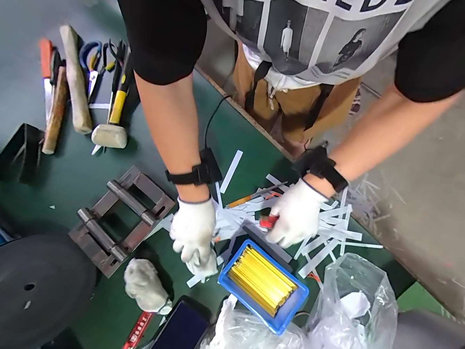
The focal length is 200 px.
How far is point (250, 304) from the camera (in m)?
0.366
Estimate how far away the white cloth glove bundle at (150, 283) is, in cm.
38.6
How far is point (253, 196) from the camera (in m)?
0.452
